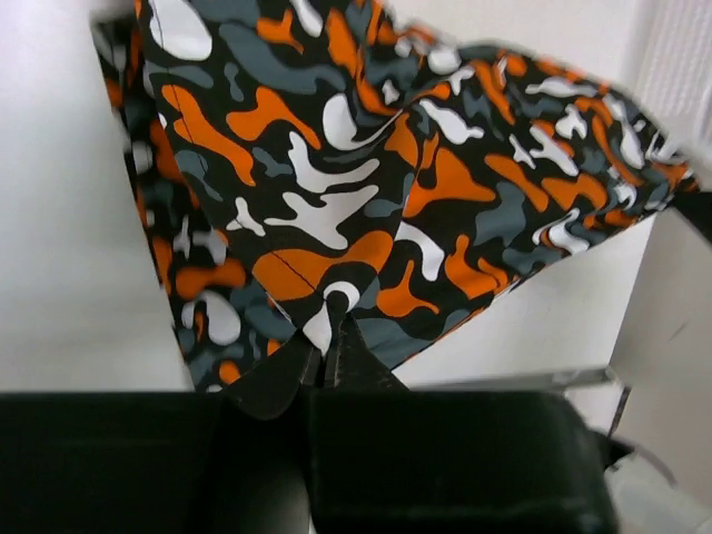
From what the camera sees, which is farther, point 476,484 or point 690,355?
point 690,355

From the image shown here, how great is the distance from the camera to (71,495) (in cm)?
3.0

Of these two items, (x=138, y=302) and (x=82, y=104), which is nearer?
(x=82, y=104)

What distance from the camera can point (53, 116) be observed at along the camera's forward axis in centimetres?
29.4

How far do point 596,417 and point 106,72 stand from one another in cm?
90.6

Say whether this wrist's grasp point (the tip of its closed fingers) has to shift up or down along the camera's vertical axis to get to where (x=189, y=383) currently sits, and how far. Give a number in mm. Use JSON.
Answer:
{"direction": "down", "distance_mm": 84}

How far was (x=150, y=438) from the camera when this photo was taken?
0.032 meters

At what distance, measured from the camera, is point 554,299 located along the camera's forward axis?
644 mm

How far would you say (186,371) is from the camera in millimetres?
386

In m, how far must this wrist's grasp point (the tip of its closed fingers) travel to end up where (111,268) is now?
0.257

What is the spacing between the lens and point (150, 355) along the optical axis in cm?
36.7

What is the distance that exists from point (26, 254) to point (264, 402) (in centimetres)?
31.6

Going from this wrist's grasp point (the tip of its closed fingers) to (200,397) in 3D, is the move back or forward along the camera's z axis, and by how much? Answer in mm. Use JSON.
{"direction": "back", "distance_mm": 115}

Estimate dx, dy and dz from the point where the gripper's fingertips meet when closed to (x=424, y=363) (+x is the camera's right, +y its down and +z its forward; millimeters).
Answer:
(100, 96, 387)

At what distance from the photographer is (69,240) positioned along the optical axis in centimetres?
31.6

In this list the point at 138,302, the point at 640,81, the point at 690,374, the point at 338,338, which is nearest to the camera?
the point at 338,338

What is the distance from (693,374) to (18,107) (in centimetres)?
96.2

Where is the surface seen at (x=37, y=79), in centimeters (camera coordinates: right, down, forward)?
(-20.5, -12.6, 28.5)

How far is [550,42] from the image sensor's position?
507mm

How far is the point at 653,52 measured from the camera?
61.2 centimetres

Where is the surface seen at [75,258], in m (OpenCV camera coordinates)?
(-0.202, -0.009, 0.321)

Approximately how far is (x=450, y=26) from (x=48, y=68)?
352 mm

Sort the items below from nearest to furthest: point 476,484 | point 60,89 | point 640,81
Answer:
point 476,484 < point 60,89 < point 640,81

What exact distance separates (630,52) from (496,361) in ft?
1.501

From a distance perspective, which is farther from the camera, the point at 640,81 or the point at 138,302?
the point at 640,81

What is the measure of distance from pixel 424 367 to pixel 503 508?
0.527m

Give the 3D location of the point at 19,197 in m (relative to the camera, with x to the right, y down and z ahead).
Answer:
(-0.224, -0.050, 0.295)
